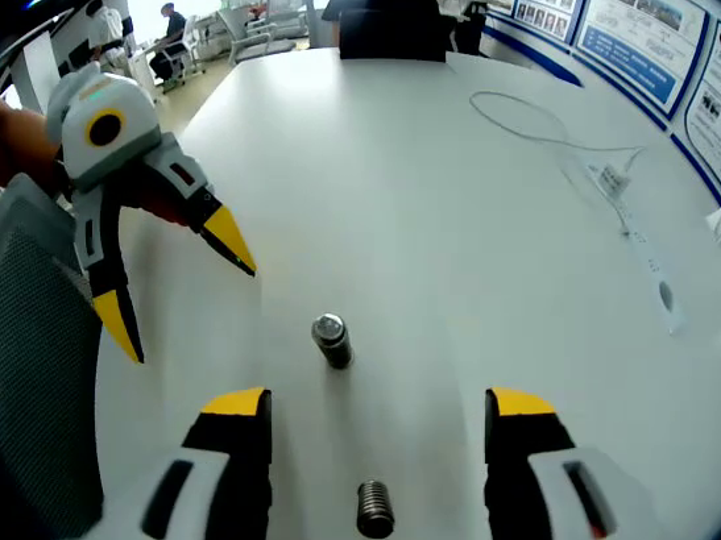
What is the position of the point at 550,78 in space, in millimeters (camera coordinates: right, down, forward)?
(540, -556, 516)

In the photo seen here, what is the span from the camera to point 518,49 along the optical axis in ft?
6.639

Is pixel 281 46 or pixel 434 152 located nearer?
pixel 434 152

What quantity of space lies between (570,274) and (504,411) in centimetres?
15.1

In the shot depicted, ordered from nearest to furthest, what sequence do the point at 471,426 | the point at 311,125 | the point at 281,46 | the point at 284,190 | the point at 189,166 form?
1. the point at 471,426
2. the point at 189,166
3. the point at 284,190
4. the point at 311,125
5. the point at 281,46

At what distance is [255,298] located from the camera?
184 mm

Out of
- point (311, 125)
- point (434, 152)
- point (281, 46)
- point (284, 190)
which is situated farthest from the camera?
point (281, 46)

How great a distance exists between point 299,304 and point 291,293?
0.035ft

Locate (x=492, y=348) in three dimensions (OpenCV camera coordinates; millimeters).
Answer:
(87, 53, 165)

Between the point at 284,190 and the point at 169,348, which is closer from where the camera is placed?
the point at 169,348

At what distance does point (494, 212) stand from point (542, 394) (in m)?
0.160

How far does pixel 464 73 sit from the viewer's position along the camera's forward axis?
1.399ft

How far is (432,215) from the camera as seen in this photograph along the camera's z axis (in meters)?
0.223

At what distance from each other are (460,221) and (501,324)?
0.093 meters

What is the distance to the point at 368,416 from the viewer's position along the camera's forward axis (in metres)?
0.146

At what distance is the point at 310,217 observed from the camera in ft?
0.725

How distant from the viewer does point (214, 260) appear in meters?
0.200

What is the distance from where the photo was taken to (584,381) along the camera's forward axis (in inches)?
5.73

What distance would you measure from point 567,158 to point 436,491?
0.413m

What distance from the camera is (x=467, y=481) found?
0.121 metres

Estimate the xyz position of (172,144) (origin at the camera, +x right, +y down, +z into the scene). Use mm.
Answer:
(-146, -94, 160)

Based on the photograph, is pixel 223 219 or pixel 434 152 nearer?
pixel 223 219

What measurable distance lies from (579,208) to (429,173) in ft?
0.595
